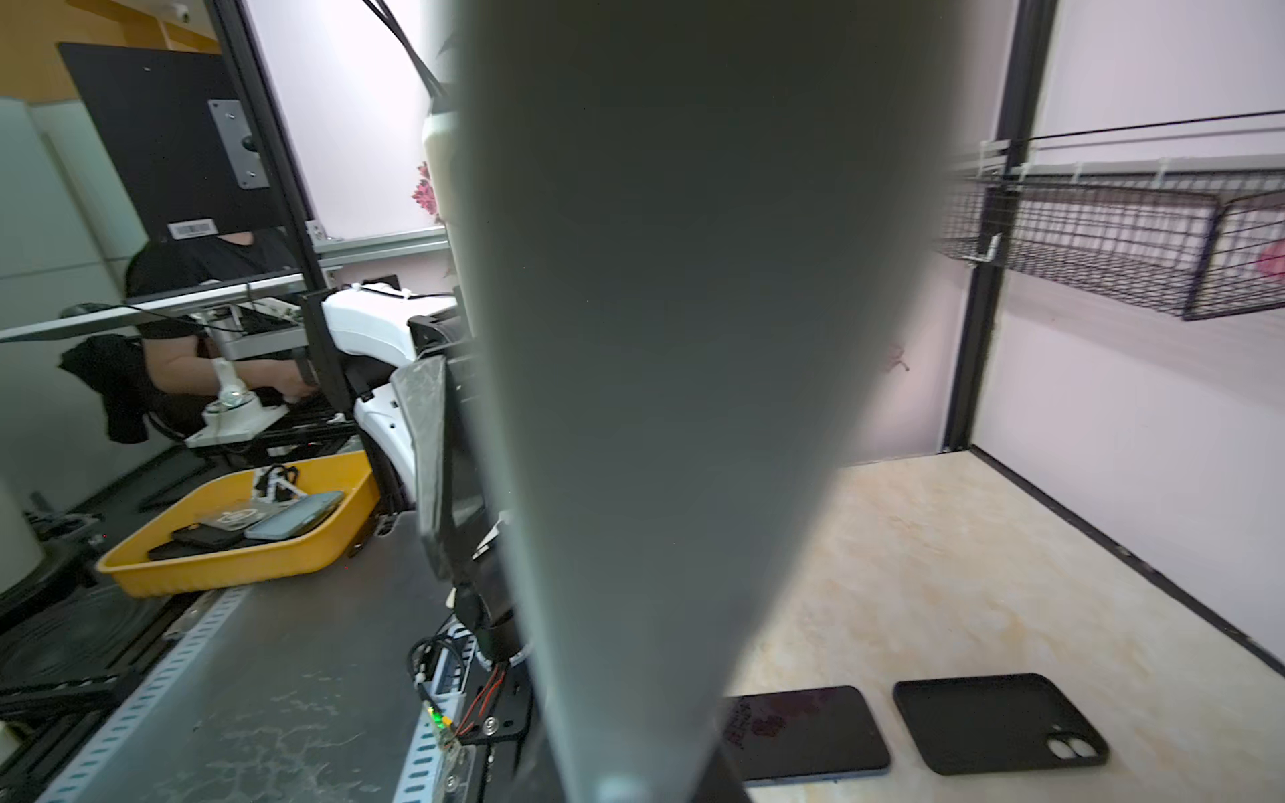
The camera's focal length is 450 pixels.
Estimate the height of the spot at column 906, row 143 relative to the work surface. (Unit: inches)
18.2 inches

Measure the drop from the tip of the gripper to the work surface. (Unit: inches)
14.9 inches

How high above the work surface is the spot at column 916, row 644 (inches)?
0.0 inches

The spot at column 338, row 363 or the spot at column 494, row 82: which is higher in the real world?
the spot at column 494, row 82

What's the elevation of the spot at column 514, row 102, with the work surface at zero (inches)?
18.5 inches

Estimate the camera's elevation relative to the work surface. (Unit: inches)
18.2 inches

